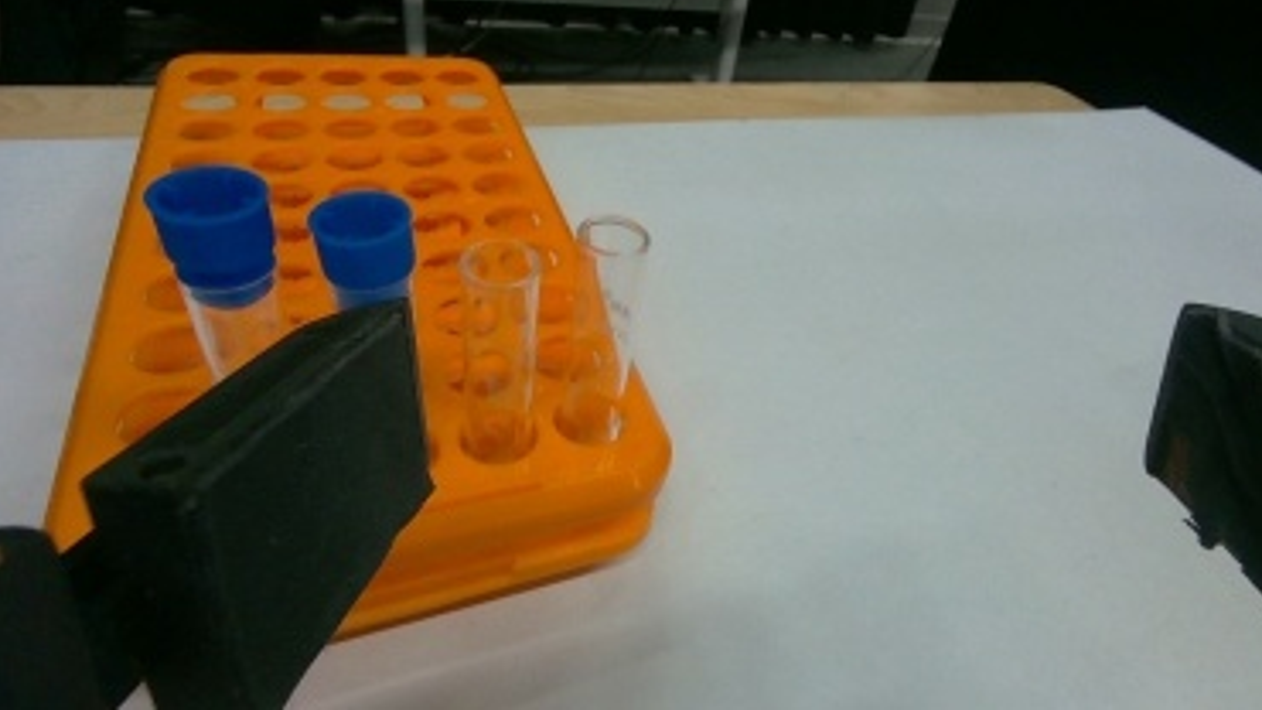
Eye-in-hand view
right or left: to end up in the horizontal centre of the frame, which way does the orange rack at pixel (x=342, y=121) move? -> right
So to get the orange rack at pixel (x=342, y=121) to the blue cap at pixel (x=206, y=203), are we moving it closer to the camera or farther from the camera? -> closer
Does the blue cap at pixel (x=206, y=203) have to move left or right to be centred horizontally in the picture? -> right
